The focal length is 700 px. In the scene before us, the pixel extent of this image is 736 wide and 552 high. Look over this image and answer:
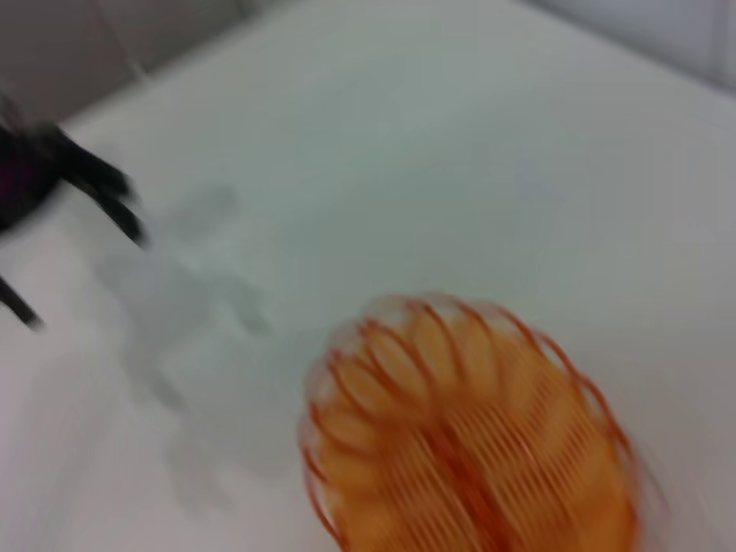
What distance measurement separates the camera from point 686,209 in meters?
0.462

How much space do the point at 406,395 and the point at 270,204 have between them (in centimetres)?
25.1

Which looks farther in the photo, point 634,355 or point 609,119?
point 609,119

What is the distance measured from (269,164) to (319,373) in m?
0.236

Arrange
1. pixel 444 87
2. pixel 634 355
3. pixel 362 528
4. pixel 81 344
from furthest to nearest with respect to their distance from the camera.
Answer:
pixel 444 87 → pixel 81 344 → pixel 634 355 → pixel 362 528

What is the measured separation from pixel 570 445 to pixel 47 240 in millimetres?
480

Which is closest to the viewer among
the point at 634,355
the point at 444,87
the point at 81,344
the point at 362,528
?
the point at 362,528

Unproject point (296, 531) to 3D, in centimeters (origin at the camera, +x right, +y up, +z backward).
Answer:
(-3.8, -13.7, -37.8)

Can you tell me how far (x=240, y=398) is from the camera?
0.448m

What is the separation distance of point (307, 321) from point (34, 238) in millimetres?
295

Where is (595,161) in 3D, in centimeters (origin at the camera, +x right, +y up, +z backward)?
(16.7, 8.4, -51.4)

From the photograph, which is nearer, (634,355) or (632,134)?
(634,355)

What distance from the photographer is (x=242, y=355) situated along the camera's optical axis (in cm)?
47.3

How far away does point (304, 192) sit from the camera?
573 mm

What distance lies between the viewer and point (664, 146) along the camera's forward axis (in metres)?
0.506

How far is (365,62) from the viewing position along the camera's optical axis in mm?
680

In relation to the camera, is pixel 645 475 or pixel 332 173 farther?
pixel 332 173

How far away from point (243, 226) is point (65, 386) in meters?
0.175

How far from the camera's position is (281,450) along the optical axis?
1.362 ft

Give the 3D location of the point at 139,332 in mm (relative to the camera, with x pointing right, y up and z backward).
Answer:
(-166, -41, -512)

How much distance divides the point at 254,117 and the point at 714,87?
39.3 cm

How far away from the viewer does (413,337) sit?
38.3 cm

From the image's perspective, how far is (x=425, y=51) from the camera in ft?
2.192
